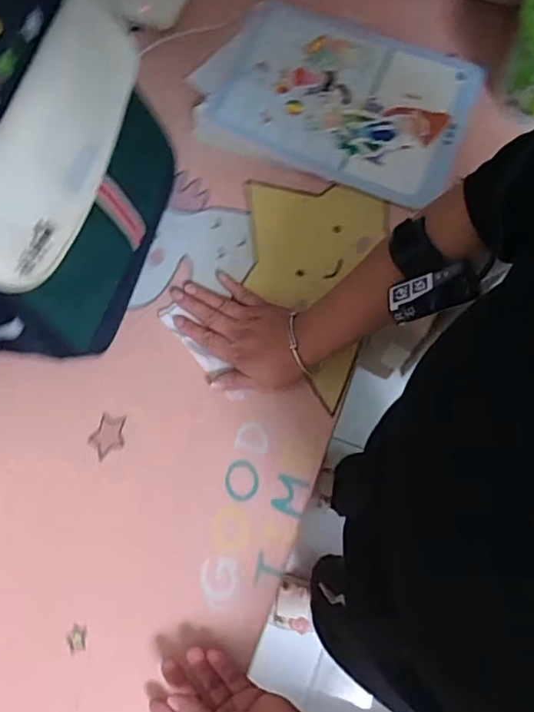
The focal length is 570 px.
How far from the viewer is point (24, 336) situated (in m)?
0.51

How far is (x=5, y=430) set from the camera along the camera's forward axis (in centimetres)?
58.9

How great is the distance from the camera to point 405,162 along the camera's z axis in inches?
26.09

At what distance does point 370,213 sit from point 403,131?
0.358ft

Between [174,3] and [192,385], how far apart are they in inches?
19.59

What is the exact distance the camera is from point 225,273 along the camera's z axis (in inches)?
24.85

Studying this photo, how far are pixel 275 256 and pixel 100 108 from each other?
23.5 centimetres

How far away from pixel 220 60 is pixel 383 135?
0.21m

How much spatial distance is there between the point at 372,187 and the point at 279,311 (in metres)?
0.19

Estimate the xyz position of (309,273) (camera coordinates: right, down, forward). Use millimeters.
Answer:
(47, -91, 633)

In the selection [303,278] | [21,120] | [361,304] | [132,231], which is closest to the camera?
[21,120]

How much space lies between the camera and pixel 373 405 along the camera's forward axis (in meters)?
0.89

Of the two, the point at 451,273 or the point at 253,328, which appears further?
the point at 253,328

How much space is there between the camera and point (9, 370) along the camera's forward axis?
593mm

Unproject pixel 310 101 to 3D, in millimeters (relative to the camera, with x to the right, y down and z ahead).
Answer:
(51, -302, 678)

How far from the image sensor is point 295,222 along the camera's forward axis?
2.139 feet

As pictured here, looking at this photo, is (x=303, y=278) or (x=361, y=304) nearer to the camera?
(x=361, y=304)

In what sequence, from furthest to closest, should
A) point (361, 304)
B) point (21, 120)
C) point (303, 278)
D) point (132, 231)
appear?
point (303, 278)
point (132, 231)
point (361, 304)
point (21, 120)

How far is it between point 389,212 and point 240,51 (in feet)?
0.87

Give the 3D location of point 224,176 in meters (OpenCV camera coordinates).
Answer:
(-0.048, -0.207, 0.659)

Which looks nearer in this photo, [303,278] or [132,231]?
[132,231]

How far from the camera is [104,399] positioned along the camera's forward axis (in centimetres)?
59.4

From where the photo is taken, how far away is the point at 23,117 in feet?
1.45
